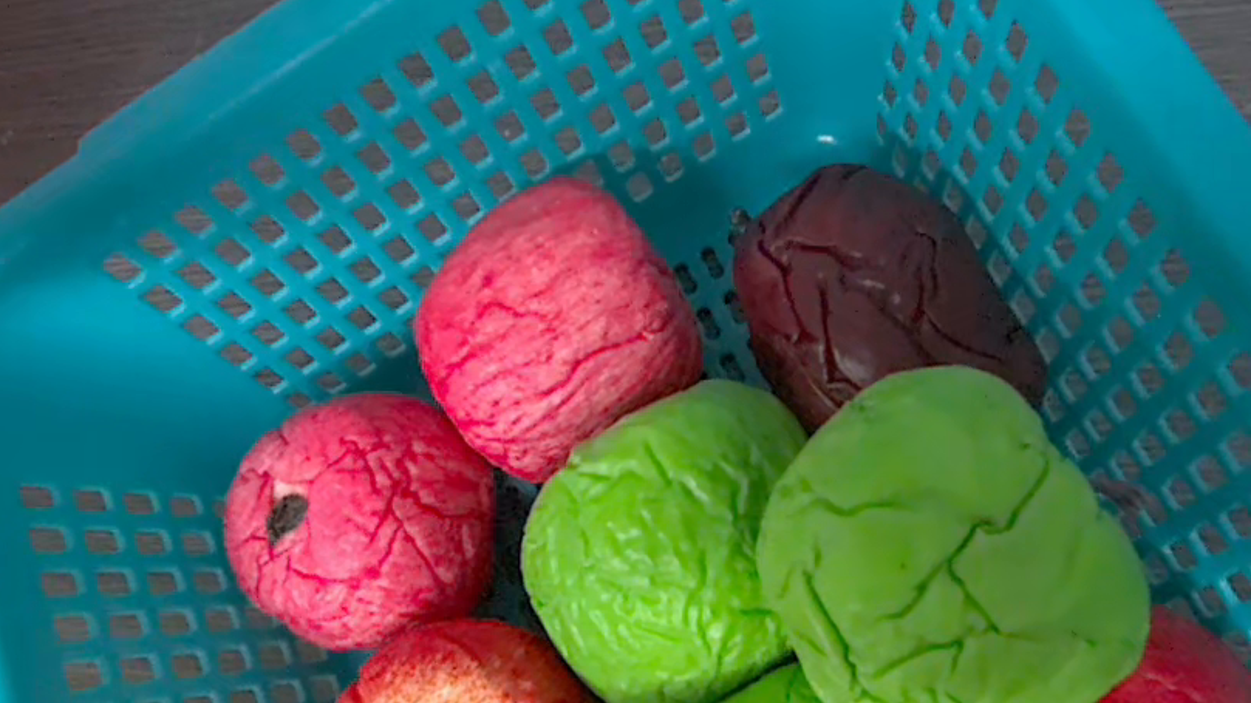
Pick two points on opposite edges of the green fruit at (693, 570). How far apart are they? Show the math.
Real span ~ 5.9 cm
Edges: (619, 422), (748, 679)
Span in pixels = sqrt((748 - 619)**2 + (679 - 422)**2) = 288 px
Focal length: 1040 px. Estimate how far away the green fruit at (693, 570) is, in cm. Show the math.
Distance from the camera = focal length * real span / span in pixels = 1040 * 5.9 / 288 = 21.3 cm
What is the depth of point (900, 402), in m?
0.19
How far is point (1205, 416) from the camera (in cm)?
19.6
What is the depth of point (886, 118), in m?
0.27
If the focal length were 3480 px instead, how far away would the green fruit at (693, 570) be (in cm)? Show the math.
Distance from the camera = focal length * real span / span in pixels = 3480 * 5.9 / 288 = 71.3 cm
